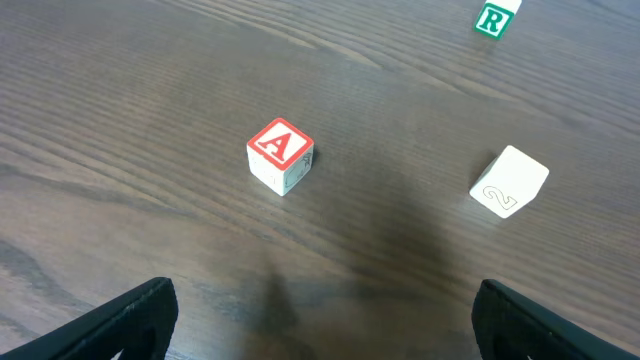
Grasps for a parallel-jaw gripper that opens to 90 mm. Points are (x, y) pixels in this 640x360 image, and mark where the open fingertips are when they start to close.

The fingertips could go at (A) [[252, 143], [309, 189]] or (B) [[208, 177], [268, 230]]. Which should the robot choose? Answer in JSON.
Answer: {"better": "A", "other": "misses"}

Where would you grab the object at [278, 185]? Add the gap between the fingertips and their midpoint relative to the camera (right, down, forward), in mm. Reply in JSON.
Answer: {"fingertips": [[225, 150], [337, 177]], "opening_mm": 77, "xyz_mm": [-27, -11, 215]}

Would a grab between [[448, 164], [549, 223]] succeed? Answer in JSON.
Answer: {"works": true}

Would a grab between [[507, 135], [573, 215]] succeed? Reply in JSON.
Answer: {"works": false, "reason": "misses"}

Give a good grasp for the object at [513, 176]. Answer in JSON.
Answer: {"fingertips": [[466, 165], [533, 212]]}

